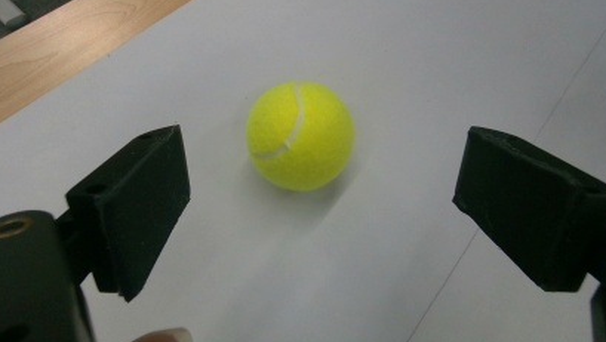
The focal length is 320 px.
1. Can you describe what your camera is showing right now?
A yellow tennis ball sits on a plain white surface between the two dark jaws of my gripper, with a strip of wood in the top left corner.
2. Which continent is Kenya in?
Africa
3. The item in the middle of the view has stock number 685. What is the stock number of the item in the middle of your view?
685
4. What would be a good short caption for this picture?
Tennis ball between gripper jaws
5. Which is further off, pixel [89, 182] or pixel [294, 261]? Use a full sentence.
In terms of distance to the camera, between pixel [89, 182] and pixel [294, 261] the larger belongs to pixel [294, 261].
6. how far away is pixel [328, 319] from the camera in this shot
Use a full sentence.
The z-distance from the camera to pixel [328, 319] is 7.4 inches.
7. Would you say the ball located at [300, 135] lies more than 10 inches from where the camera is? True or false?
False
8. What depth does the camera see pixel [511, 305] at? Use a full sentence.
Measured from the camera, pixel [511, 305] is 7.8 inches away.
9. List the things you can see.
tennis ball, dark gripper jaws, white surface, wood strip
